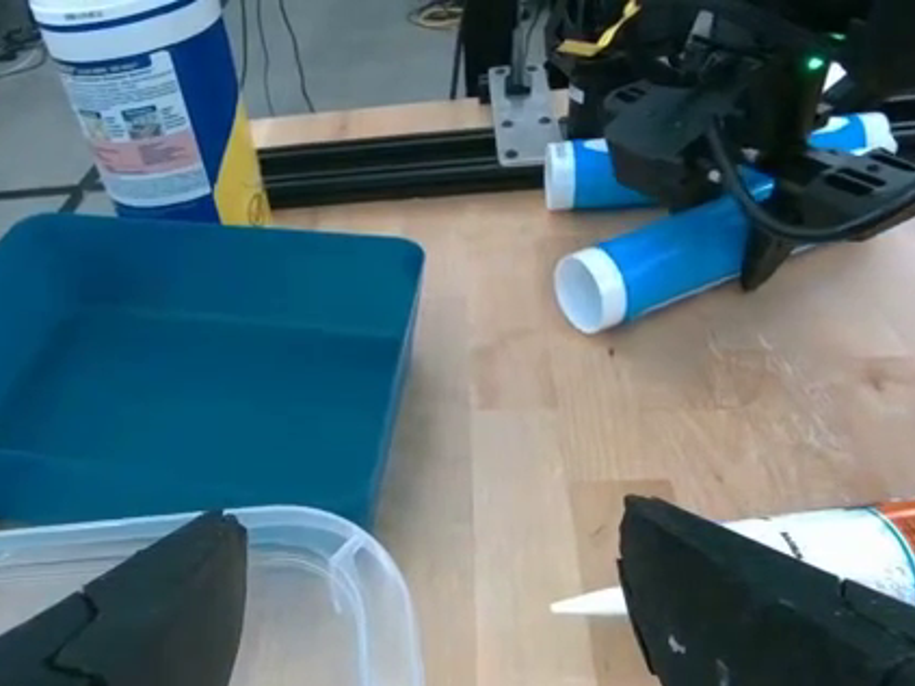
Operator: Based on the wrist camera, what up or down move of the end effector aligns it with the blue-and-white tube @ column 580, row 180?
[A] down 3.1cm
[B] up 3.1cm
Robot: B
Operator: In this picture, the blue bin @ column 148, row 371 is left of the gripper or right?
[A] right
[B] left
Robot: B
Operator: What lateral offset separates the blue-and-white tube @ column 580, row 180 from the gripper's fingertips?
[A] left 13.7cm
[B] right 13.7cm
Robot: B
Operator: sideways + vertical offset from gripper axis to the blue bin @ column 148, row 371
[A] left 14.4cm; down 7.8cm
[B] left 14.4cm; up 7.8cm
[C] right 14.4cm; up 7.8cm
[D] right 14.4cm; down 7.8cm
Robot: A
